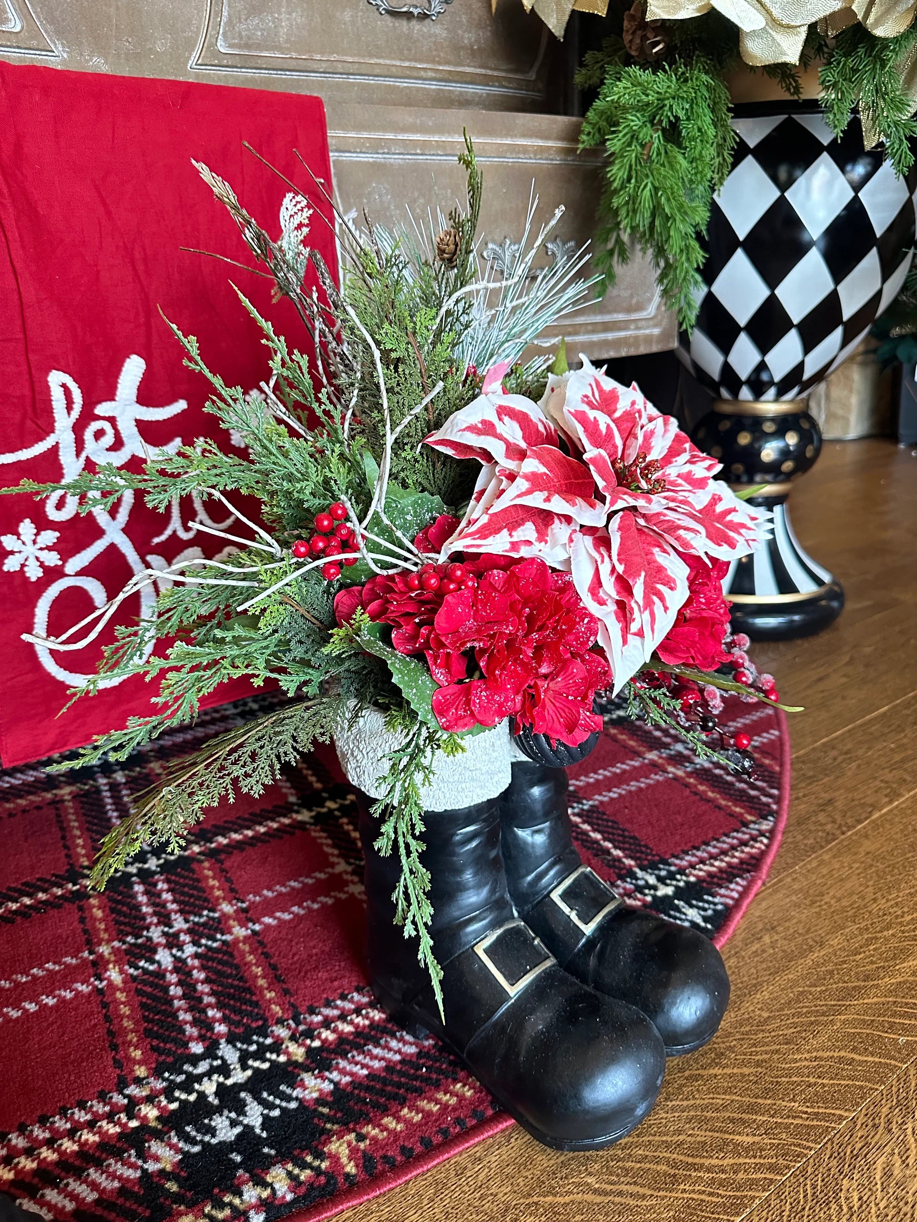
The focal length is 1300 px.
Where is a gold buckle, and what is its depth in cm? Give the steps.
Position in the image: (497, 970)
Edge pixels: (482, 937), (536, 975)
Span in the image = √((536 − 482)² + (975 − 937)²) = 66 px
Real span ≈ 4.2 cm
Depth = focal length × real span / span in the image = 1300 × 4.2 / 66 = 82.7 cm
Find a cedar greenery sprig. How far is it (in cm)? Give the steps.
Position in the image: (660, 168)
Edge pixels: (660, 67), (682, 324)
Span in the image = √((682 − 660)² + (324 − 67)²) = 258 px
Real span ≈ 23.5 cm
Depth = focal length × real span / span in the image = 1300 × 23.5 / 258 = 118.4 cm
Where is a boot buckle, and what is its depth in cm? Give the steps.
Position in the image: (586, 900)
Edge pixels: (563, 881), (607, 915)
Span in the image = √((607 − 563)² + (915 − 881)²) = 56 px
Real span ≈ 3.9 cm
Depth = focal length × real span / span in the image = 1300 × 3.9 / 56 = 90.5 cm
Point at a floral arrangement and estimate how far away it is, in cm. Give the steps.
Position in the image: (423, 535)
Edge pixels: (87, 688), (674, 425)
Span in the image = √((674 − 87)² + (688 − 425)²) = 643 px
Real span ≈ 38.8 cm
Depth = focal length × real span / span in the image = 1300 × 38.8 / 643 = 78.4 cm
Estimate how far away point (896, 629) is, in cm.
147.9
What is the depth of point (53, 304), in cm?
99.9
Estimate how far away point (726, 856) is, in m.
1.050
